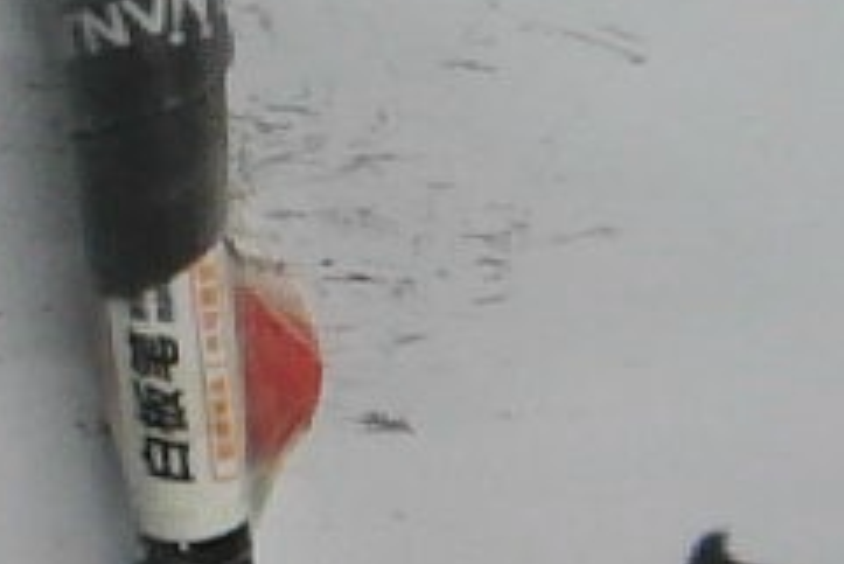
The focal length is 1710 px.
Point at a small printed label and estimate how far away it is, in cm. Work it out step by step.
Pixel: (180, 376)
Endpoints: (118, 399), (240, 392)
Size in pixels = √((240 - 118)² + (399 - 392)²) = 122 px
Actual size ≈ 1.5 cm
Distance = focal length · actual size / size in pixels = 1710 · 1.5 / 122 = 21.0 cm
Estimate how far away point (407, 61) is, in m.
0.228
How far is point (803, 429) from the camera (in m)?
0.253
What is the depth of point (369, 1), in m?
0.224
